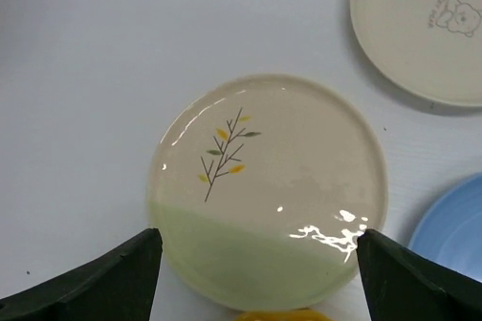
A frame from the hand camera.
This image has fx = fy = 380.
Is the width of the small bear drawing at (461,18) small enough for fingers that open to 20 mm? (Y/N)
N
Should the small bear drawing go left or right if it is to be horizontally centred in this photo?
left
